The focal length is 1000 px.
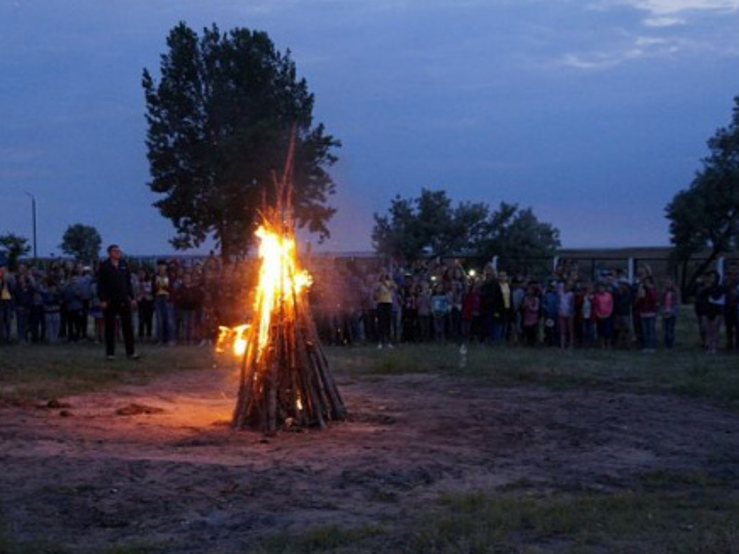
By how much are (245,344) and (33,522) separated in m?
4.88

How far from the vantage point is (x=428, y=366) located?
17.2 m

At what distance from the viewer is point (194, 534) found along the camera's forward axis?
6798 mm

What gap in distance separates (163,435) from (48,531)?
3843 millimetres

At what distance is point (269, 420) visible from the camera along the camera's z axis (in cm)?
1093

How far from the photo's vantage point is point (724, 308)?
67.1ft

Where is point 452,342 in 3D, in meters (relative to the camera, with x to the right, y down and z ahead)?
(1.85, 1.46, 22.36)

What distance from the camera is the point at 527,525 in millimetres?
6961

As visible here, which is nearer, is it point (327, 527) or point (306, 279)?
point (327, 527)

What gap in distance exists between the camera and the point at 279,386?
11.2 m

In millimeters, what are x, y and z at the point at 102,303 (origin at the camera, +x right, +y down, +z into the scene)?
(-4670, 461, 17432)

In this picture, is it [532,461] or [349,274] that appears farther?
[349,274]

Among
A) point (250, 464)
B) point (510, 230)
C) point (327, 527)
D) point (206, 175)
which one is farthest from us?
point (206, 175)

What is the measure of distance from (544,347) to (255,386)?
38.0 ft

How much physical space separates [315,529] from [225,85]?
169 ft

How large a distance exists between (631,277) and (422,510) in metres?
17.7

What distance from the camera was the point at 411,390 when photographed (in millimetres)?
14512

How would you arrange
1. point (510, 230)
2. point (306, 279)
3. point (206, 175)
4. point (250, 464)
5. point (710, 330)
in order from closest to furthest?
point (250, 464), point (306, 279), point (710, 330), point (510, 230), point (206, 175)

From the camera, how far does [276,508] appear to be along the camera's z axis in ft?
24.5

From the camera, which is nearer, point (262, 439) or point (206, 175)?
point (262, 439)

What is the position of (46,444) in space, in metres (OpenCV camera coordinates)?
(-3.21, 1.66, 9.86)

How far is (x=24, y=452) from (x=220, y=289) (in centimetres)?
1288

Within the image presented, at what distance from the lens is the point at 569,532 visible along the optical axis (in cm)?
681
